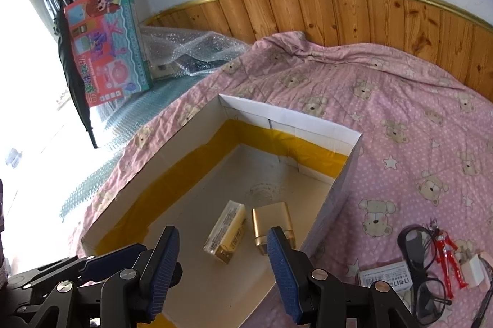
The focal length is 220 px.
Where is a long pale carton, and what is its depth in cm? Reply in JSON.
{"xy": [228, 231], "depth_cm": 26.8}
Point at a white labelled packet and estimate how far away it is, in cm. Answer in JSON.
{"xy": [396, 275], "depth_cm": 18.1}
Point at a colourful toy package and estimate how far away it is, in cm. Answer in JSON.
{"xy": [108, 44], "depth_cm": 65.7}
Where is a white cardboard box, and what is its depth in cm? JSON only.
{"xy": [288, 118], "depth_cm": 26.5}
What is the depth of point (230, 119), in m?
0.367
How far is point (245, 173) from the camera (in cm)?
37.9
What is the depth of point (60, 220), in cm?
51.7
